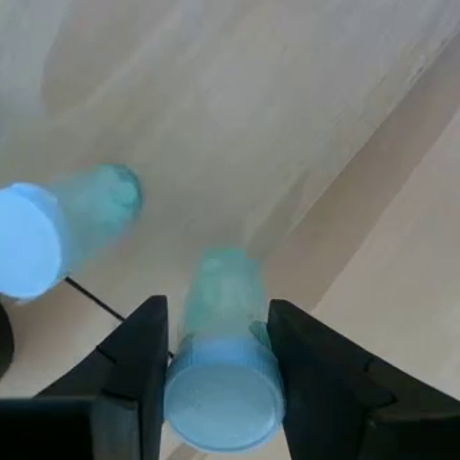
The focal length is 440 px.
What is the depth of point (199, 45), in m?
0.134
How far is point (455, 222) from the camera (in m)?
0.175
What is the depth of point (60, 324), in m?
0.239
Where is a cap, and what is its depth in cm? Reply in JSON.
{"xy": [225, 388], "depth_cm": 8.4}
